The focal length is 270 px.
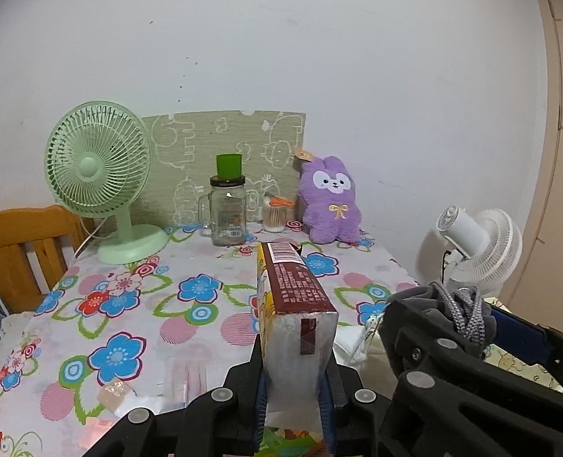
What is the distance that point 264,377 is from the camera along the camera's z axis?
3.34 inches

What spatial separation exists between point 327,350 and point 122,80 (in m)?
0.71

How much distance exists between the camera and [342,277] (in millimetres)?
468

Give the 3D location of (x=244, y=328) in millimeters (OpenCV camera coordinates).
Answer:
(-49, 130, 340)

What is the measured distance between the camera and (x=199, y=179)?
25.46 inches

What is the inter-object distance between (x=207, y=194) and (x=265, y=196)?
0.14 m

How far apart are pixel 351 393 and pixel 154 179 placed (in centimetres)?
66.8

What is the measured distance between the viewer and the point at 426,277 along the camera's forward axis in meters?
0.91

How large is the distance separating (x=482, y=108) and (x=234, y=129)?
807mm

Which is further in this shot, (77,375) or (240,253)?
(240,253)

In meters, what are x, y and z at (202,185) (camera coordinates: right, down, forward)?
(-0.195, -0.109, 0.654)

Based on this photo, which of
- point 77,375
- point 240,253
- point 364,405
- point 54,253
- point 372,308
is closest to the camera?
point 364,405

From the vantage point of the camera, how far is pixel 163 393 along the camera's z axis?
0.23 meters

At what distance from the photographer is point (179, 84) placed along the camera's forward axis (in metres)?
0.55

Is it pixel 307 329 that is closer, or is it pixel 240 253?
pixel 307 329

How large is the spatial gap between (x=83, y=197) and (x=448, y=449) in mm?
533

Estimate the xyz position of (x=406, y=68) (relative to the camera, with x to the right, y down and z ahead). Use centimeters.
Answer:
(33.4, -46.3, 61.2)

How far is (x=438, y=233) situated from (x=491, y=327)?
864 mm

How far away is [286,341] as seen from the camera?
0.08 m

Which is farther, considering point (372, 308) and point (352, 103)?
point (352, 103)

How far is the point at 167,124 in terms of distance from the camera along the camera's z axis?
22.85 inches

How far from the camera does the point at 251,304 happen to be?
0.39 meters

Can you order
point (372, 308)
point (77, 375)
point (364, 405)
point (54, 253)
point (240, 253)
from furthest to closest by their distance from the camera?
point (54, 253) → point (240, 253) → point (372, 308) → point (77, 375) → point (364, 405)
